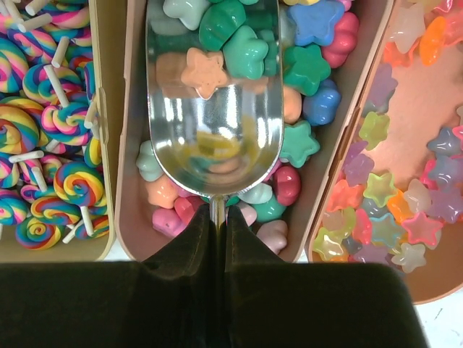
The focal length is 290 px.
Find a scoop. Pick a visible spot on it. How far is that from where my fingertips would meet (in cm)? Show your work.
Where the fingertips would meet: pixel (221, 213), depth ≈ 14.9 cm
Scoop: pixel (218, 144), depth ≈ 13.5 cm
Ahead = object depth − fingertip depth = 13.5 − 14.9 = -1.4 cm
Right of the fingertips ≈ -0.1 cm
Down from the fingertips ≈ -3.4 cm
Total distance = √(ahead² + right² + down²) = √((-1.4)² + (-0.1)² + (-3.4)²) = 3.7 cm
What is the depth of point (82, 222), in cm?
17.0
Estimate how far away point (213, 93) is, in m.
0.14
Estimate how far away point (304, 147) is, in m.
0.14
